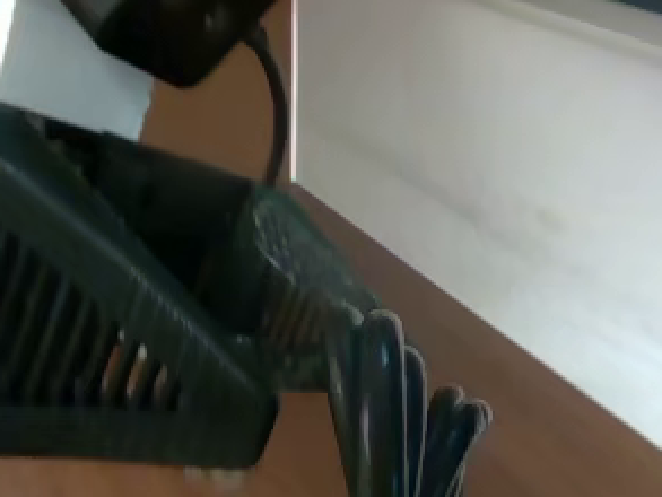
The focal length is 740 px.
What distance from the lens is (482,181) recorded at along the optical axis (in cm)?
84.6

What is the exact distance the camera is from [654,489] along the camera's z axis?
26.52 inches

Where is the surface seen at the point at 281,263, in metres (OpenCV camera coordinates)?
(-0.014, 0.005, 0.222)

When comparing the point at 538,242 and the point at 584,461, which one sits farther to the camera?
the point at 538,242

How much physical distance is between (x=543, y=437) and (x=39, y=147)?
2.248 feet

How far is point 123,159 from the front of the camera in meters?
0.192

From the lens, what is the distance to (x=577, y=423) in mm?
750

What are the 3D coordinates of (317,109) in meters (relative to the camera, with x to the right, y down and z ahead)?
(-0.017, -0.204, 1.107)

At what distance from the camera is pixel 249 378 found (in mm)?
124

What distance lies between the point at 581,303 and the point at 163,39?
26.07 inches

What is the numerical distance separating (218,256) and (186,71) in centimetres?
5.8

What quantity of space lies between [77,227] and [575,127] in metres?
0.663

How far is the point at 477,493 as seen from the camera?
0.666m

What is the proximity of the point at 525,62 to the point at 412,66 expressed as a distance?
18.4 centimetres

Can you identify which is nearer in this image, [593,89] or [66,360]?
[66,360]

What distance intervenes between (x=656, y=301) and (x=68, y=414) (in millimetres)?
658

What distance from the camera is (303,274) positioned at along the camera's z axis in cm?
21.9

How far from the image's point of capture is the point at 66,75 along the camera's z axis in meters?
0.195

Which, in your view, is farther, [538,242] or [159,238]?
[538,242]

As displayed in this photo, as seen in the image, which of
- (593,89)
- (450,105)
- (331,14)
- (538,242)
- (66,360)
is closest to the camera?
(66,360)

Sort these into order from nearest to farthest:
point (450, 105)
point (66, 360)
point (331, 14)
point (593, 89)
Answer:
1. point (66, 360)
2. point (593, 89)
3. point (450, 105)
4. point (331, 14)

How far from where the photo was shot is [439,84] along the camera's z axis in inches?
34.11

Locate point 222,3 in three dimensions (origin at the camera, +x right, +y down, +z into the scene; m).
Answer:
(-0.027, -0.061, 0.191)
